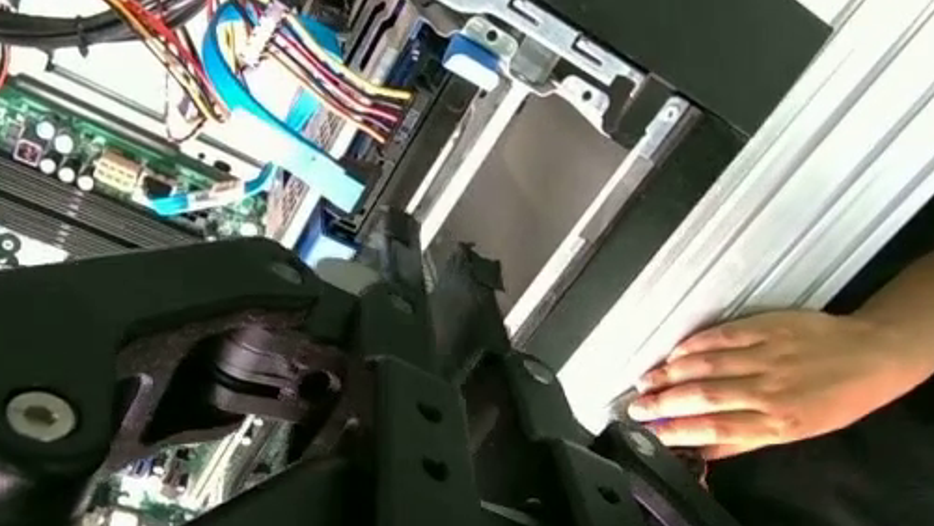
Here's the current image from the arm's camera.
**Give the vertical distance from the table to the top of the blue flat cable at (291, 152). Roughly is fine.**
8 in

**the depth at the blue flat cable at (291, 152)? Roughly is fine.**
7 in

